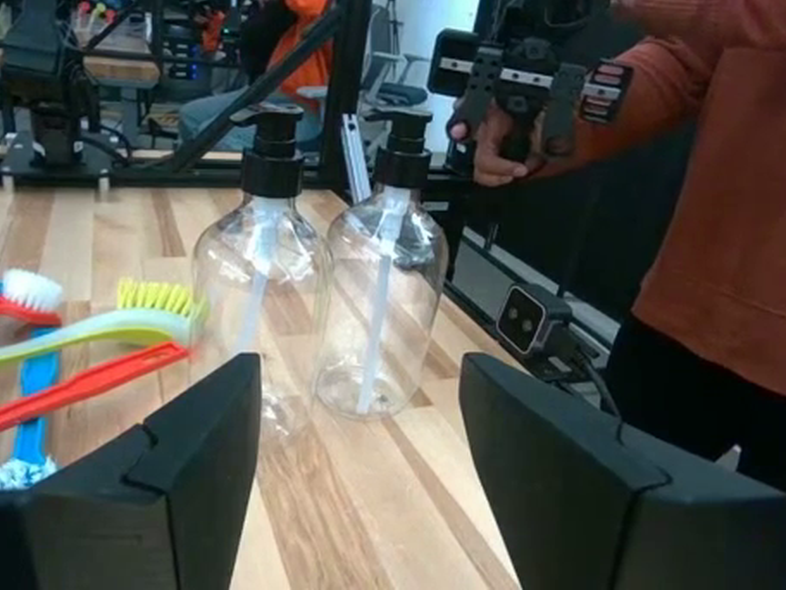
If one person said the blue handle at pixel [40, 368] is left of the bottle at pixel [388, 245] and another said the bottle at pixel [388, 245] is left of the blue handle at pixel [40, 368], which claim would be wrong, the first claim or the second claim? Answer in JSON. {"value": "the second claim"}
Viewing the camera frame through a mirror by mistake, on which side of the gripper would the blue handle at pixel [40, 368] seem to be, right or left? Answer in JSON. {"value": "right"}
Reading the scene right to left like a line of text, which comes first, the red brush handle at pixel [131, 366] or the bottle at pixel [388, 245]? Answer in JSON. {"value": "the bottle"}
